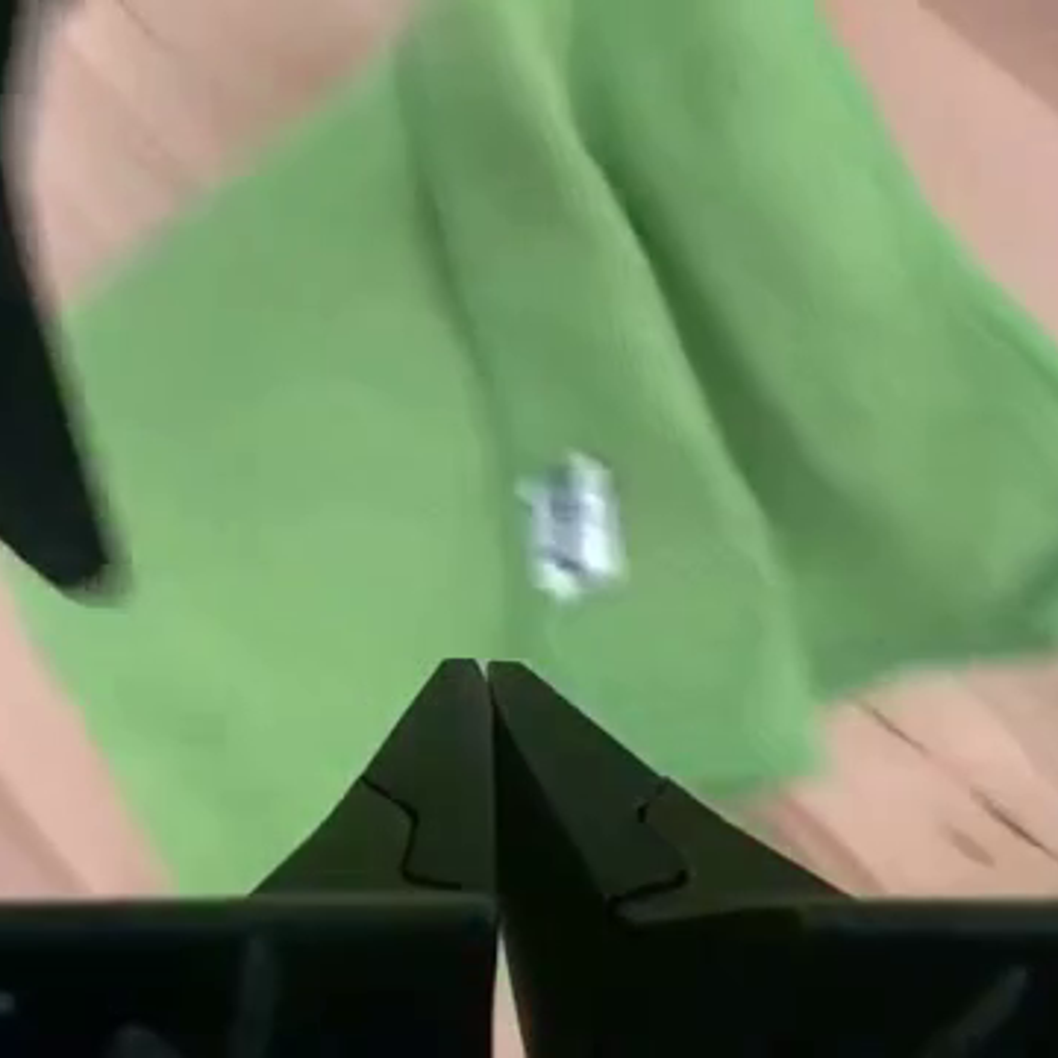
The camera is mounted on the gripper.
In normalised coordinates running from -1 at the left edge to +1 at the right edge, is the towel at pixel column 360, row 501's horizontal coordinate positive or negative?
Answer: negative
If this photo were rotated 360 degrees, which side would the towel at pixel column 360, row 501 be on, right or left?
Answer: left
